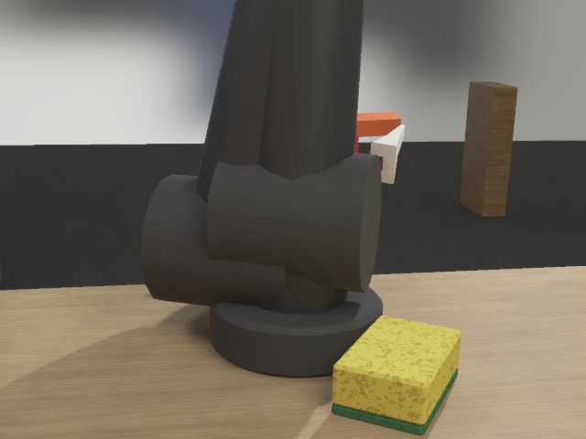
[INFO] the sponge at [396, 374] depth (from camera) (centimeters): 42.4
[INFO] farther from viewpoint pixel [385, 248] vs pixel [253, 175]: pixel [385, 248]
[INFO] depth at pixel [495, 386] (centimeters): 48.2
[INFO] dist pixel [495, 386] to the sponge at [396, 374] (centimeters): 9.3
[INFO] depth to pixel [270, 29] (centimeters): 47.1
